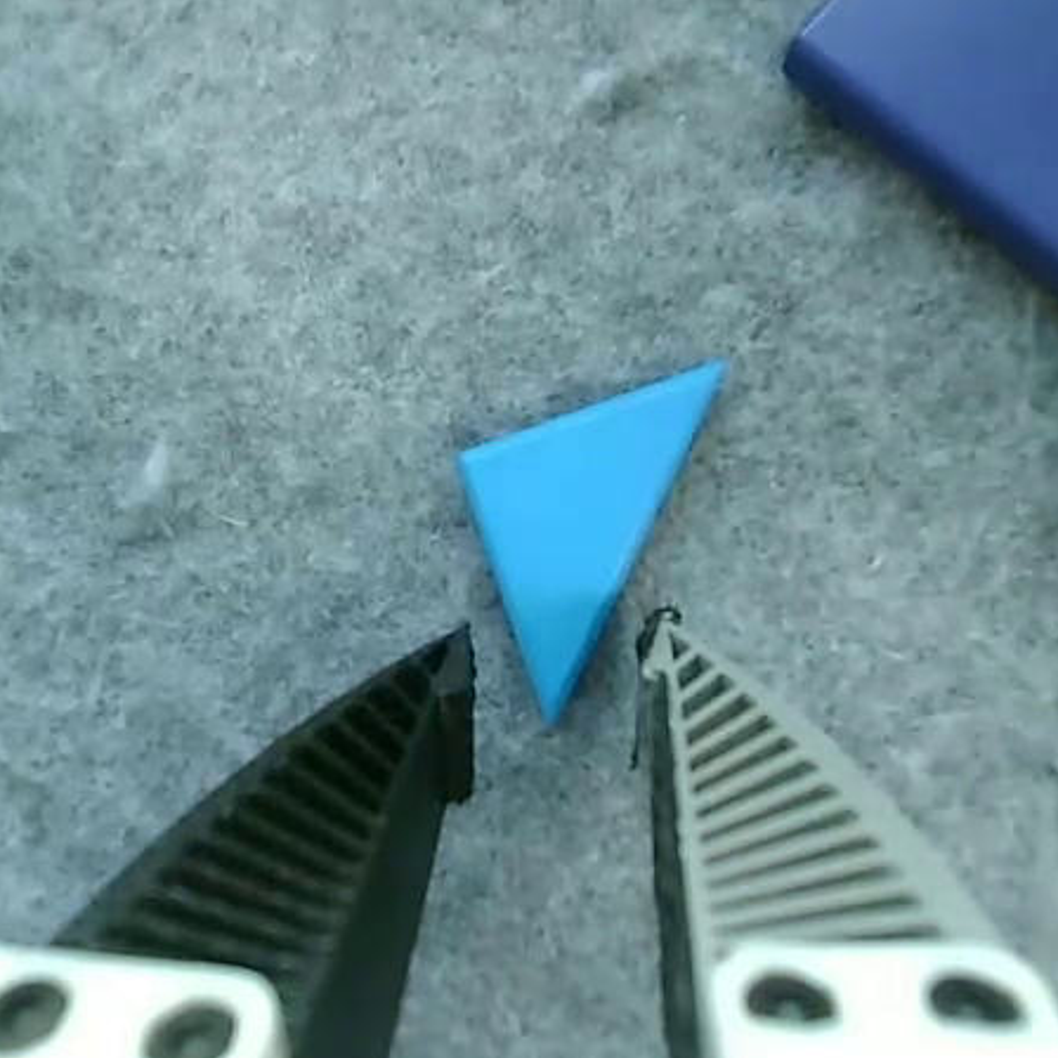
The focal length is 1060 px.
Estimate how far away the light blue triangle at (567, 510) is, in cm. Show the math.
True size ≈ 2.5 cm
Endpoints: (458, 459), (641, 546)
Size in the image = √((641 - 458)² + (546 - 459)²) = 203 px
Depth = focal length × true size / size in the image = 1060 × 2.5 / 203 = 13.1 cm
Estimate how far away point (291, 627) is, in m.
0.140
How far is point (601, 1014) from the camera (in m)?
0.131
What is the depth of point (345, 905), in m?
0.088
